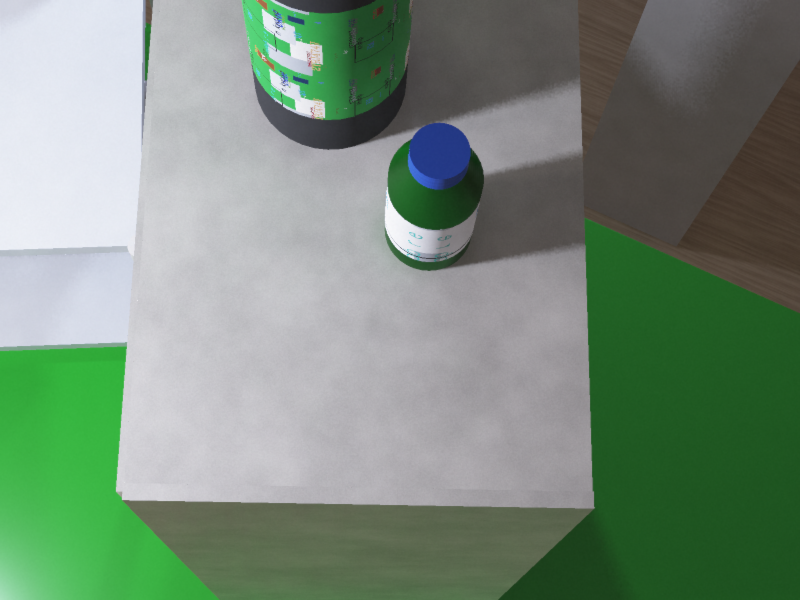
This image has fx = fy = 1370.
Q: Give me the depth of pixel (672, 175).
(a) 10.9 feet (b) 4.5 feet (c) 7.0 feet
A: (c) 7.0 feet
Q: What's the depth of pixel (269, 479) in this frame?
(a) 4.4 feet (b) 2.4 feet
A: (b) 2.4 feet
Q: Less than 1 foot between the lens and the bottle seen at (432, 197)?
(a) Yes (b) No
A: (b) No
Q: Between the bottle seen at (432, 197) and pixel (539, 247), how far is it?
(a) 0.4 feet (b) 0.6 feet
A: (a) 0.4 feet
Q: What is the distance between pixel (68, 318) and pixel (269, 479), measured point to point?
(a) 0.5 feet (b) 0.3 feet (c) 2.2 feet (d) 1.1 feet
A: (c) 2.2 feet
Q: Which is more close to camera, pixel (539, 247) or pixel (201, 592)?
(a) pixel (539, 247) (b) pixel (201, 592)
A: (a) pixel (539, 247)
